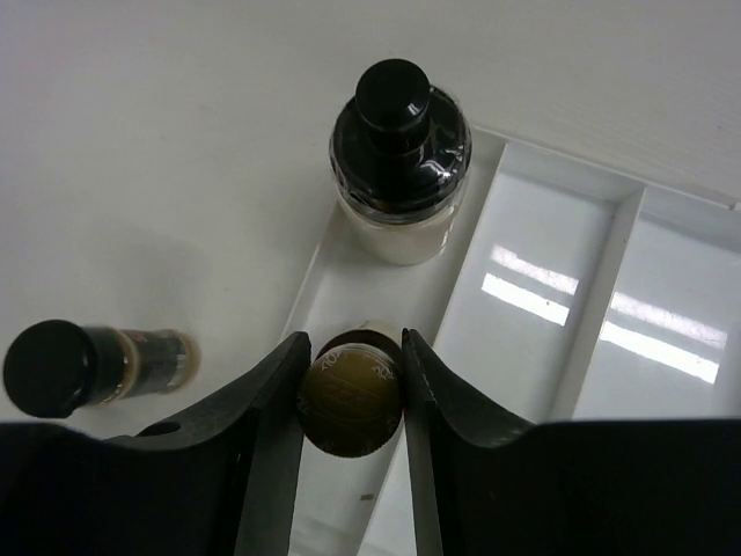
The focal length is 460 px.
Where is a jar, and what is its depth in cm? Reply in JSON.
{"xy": [400, 144], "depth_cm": 16.6}
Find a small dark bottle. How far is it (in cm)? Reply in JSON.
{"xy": [63, 367], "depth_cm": 18.6}
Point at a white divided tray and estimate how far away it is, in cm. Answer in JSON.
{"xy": [593, 306], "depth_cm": 27.2}
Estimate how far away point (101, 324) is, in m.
0.294
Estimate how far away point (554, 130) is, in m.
0.295
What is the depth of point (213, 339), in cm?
28.8
